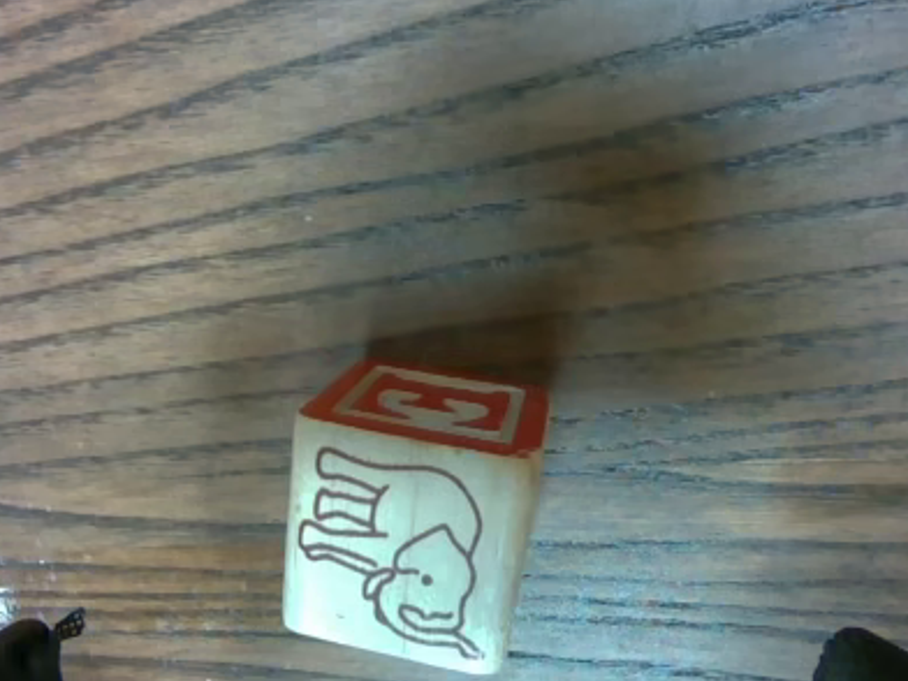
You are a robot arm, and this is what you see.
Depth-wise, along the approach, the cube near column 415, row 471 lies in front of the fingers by 0.5 cm.
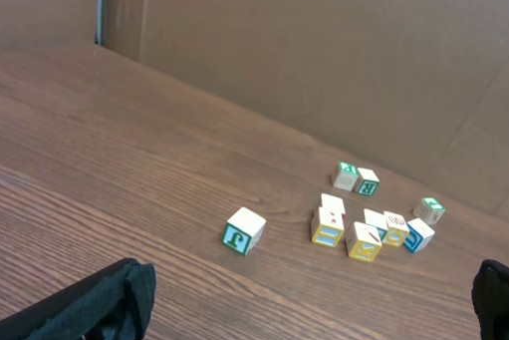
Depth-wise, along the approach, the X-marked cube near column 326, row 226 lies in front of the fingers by 22.4 cm.
